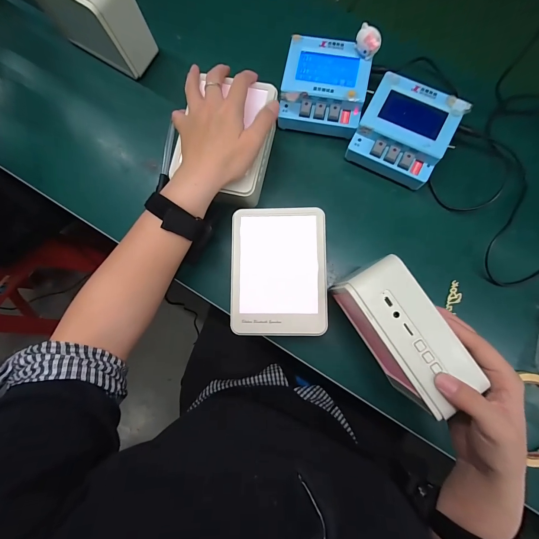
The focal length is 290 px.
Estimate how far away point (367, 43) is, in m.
0.317
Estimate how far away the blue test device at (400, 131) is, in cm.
34.5
